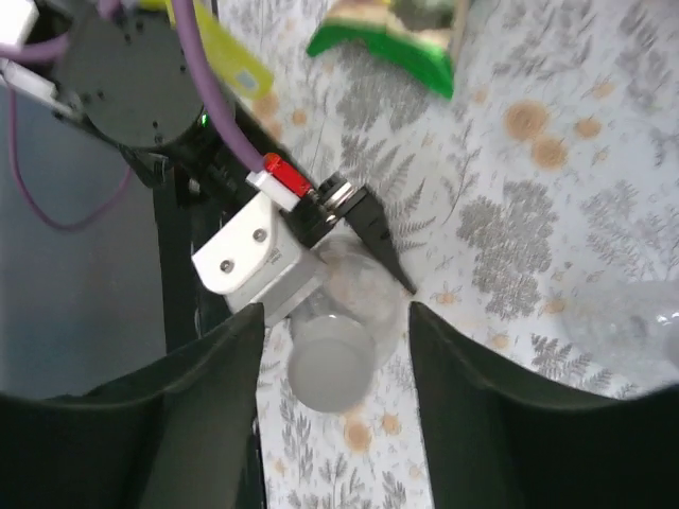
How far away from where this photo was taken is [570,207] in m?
0.38

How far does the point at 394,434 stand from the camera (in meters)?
0.41

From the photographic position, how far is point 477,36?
1.423ft

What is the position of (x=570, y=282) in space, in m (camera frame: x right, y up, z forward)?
(0.206, -0.021, 0.370)

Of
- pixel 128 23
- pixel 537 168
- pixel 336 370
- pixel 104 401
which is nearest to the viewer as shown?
pixel 104 401

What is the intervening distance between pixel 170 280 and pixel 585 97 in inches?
20.08

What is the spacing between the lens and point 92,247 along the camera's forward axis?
0.61 m

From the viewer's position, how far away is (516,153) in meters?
0.40

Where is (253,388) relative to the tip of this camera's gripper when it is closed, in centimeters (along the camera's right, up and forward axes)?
(-2.6, -2.2, -1.7)

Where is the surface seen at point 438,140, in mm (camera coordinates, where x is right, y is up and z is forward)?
(103, 124, 434)

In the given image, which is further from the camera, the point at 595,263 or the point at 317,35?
the point at 317,35

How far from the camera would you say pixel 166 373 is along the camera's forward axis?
84mm

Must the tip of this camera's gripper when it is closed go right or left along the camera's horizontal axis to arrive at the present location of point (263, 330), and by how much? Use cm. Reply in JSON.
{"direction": "left", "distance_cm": 2.5}

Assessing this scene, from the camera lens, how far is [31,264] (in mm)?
653

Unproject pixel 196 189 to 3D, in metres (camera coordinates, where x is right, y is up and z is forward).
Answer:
(-0.187, 0.091, 0.543)

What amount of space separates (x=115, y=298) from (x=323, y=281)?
49.3cm

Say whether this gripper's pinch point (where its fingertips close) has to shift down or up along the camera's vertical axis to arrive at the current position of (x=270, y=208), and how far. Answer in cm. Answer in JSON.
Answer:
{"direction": "up", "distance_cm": 4.1}

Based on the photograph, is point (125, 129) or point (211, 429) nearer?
point (211, 429)

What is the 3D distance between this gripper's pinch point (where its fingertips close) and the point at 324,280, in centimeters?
4.2

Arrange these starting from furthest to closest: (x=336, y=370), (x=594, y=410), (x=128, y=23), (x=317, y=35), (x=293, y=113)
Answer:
(x=293, y=113) > (x=317, y=35) > (x=128, y=23) > (x=336, y=370) > (x=594, y=410)

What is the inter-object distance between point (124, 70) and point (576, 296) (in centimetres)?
37.5

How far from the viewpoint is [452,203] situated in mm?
419

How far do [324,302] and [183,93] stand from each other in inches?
4.42

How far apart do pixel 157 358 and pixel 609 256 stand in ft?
1.70

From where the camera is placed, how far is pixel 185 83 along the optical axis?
18.2 cm

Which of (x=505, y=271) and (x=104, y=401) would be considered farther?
(x=505, y=271)

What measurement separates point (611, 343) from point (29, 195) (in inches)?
32.09
